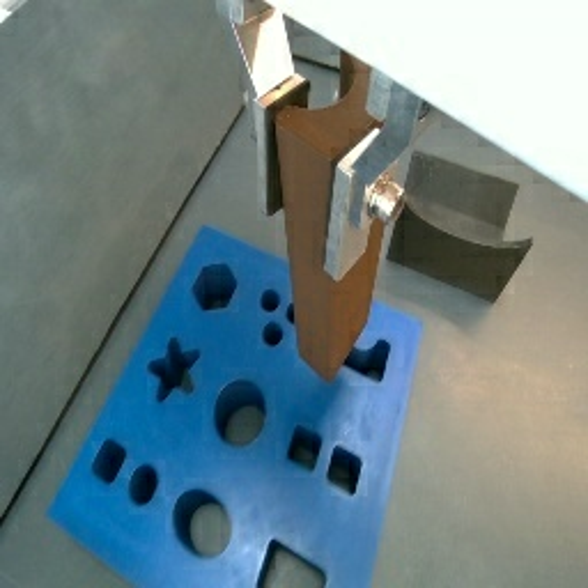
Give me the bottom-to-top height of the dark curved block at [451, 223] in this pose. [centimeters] 6.3
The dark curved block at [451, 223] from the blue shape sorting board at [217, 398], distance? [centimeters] 30.8
